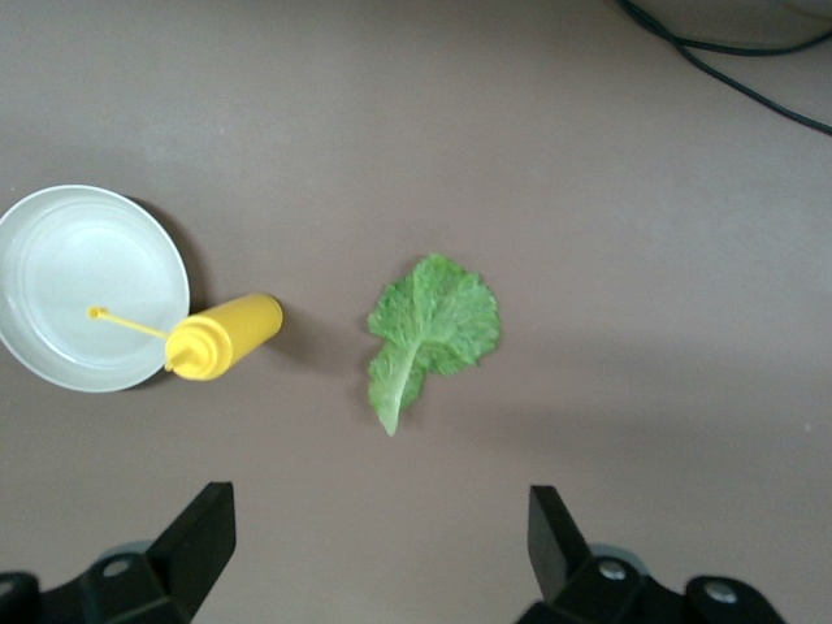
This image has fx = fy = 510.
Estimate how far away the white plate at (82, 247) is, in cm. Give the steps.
True span ≈ 19.7 cm
Edges: (94, 187), (94, 391)
Span in pixels = 391 - 187 = 204 px
Distance from the camera = focal length · true span / span in pixels = 510 · 19.7 / 204 = 49.2 cm
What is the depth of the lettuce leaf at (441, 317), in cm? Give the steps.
True span ≈ 14.1 cm
Edges: (370, 378), (482, 283)
Span in pixels = √((482 - 370)² + (378 - 283)²) = 147 px
Distance from the camera = focal length · true span / span in pixels = 510 · 14.1 / 147 = 48.9 cm
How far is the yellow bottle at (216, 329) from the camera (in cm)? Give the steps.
True span ≈ 4.5 cm
Edges: (203, 311), (239, 359)
Span in pixels = √((239 - 203)² + (359 - 311)²) = 60 px
Distance from the camera = focal length · true span / span in pixels = 510 · 4.5 / 60 = 38.2 cm
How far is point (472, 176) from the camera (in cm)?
47.6
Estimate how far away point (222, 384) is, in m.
0.51
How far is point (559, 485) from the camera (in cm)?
52.3
